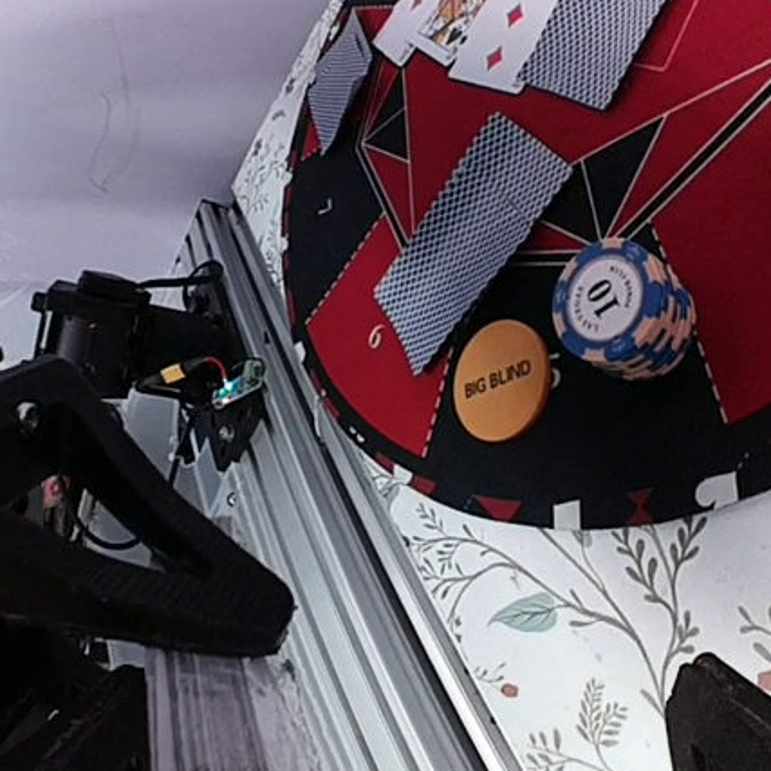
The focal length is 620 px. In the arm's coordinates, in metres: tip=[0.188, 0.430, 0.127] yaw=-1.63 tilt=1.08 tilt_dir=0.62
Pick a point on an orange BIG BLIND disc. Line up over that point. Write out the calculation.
Orange BIG BLIND disc: at (504, 381)
Going straight down, the gripper lands at: (416, 703)
Error right in the image: about -0.069 m (measured in the arm's xy plane; from this camera angle, the point appears right of the landing spot)
Error up in the image: about 0.097 m
Image right, in the arm's axes = (cos(yaw), sin(yaw)) = (cos(-1.63), sin(-1.63)) = (-0.059, -0.998)
Image up, in the arm's axes = (-sin(yaw), cos(yaw)) = (0.998, -0.059)
Move = error right * image right + error up * image up = -0.069 * (-0.059, -0.998) + 0.097 * (0.998, -0.059) = (0.101, 0.063) m
New position = tip + move = (0.188, 0.430) + (0.101, 0.063) = (0.289, 0.493) m
Length of the move = sqrt(0.101^2 + 0.063^2) = 0.119 m
Already lined up (within 0.02 m)? 0.119 >= 0.02, so no
